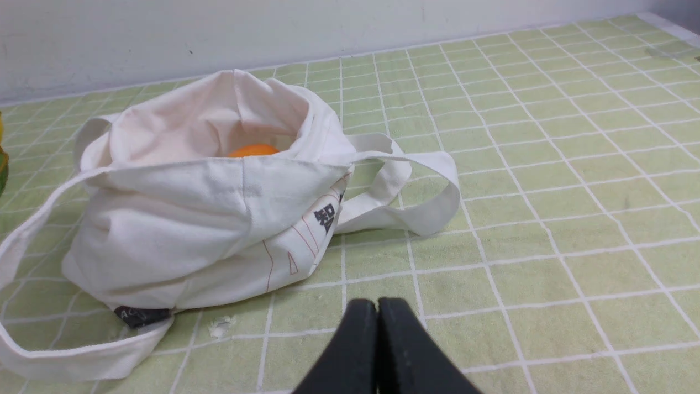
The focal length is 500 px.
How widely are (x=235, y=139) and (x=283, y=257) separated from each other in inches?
6.39

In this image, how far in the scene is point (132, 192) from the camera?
0.295m

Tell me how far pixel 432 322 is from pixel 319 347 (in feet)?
0.240

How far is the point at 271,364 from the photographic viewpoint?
0.304 meters

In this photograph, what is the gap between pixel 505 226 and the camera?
38.6cm

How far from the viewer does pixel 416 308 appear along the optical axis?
1.075ft

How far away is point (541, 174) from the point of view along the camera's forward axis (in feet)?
1.446

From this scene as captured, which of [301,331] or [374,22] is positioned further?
[374,22]

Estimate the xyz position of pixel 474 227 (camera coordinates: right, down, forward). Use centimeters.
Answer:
(9.7, 2.4, 38.9)

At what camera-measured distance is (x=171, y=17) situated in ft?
2.338

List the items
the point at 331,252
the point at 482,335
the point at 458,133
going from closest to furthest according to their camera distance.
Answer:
1. the point at 482,335
2. the point at 331,252
3. the point at 458,133

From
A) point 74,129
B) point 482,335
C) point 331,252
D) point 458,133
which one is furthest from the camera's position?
point 74,129

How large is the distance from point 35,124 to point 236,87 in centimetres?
39.3

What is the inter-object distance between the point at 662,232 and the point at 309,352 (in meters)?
0.267

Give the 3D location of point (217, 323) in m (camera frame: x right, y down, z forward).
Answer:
(-0.088, 0.085, 0.335)

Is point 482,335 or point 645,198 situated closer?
point 482,335

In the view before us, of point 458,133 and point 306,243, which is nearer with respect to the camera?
point 306,243

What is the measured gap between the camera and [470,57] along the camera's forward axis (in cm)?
67.5

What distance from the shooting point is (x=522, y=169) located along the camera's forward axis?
449mm

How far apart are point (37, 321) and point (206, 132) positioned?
194 mm

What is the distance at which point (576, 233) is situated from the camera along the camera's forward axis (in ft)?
1.224

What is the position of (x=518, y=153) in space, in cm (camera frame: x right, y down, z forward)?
(15.9, -4.1, 47.3)

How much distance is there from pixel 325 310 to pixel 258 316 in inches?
1.79
